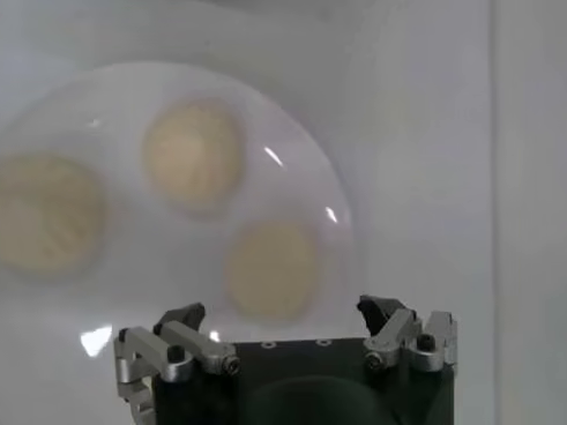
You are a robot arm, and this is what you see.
Q1. What is the depth value of the spot at column 64, row 62 in inches? Return JSON.
A1. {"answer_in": 11.8}

Q2. Tell me the distance from the viewpoint to the spot at column 273, row 69. I need it in inches. Return JSON.
A2. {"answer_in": 14.5}

Q3. What is the distance between the camera and the spot at column 255, row 154 in inches? Return JSON.
A3. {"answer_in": 13.2}

Q4. I want to know how far the spot at column 106, row 291 is from the camera. I need it in inches. Return JSON.
A4. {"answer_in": 11.2}

Q5. Less than 20 inches between the lens and the spot at column 84, row 142? Return JSON.
A5. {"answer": true}

Q6. Give an estimate of the distance between the spot at column 427, row 75 and the spot at column 374, row 51. I need it in inches. Return JSON.
A6. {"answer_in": 2.7}

Q7. Please tell me the depth of the spot at column 374, row 51 as seen from the camera. I need it in inches. Return JSON.
A7. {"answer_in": 16.3}

Q8. Estimate the camera's range to the spot at column 427, row 75. I need it in inches. Return JSON.
A8. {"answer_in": 17.1}

